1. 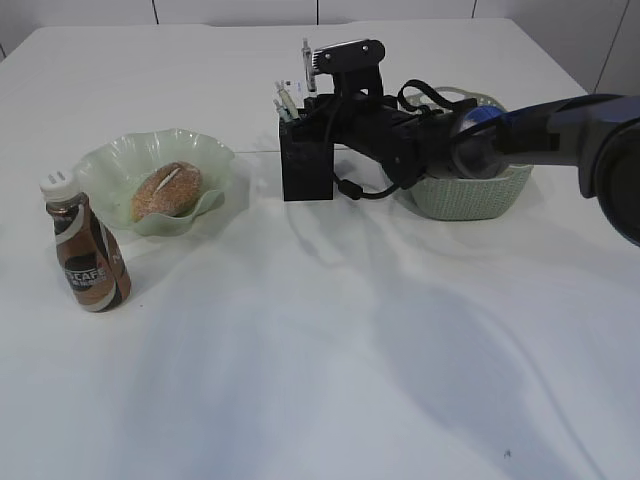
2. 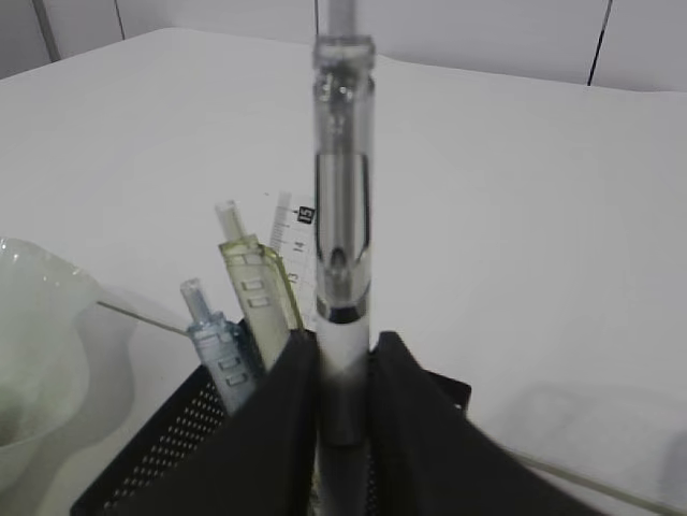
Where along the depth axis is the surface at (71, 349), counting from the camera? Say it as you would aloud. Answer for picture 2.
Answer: twenty-four centimetres
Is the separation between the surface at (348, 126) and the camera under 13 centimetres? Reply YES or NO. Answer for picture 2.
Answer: YES
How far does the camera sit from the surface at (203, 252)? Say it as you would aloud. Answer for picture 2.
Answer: thirty-eight centimetres
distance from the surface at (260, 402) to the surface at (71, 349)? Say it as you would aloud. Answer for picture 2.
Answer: nineteen centimetres
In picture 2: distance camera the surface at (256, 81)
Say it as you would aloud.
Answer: sixty-nine centimetres
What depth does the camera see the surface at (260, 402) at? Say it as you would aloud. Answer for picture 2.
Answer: nine centimetres
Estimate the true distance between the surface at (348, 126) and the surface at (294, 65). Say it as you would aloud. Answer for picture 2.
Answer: seventy centimetres
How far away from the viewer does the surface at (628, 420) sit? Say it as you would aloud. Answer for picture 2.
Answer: twenty-six centimetres
